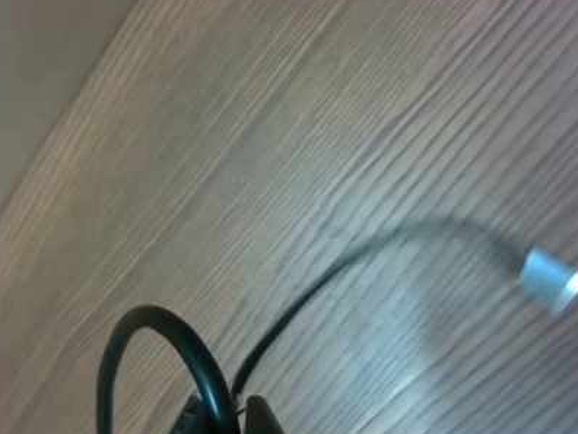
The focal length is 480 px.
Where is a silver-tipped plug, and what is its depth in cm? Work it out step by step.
Pixel: (553, 281)
Opposite edges: (534, 295), (562, 264)
Size in pixels = √((562 − 534)² + (295 − 264)²) = 42 px
Real size ≈ 2.5 cm
Distance = focal length × real size ÷ size in pixels = 480 × 2.5 ÷ 42 = 28.6 cm
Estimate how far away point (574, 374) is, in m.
0.274
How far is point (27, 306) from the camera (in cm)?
45.4
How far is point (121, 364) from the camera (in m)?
0.404
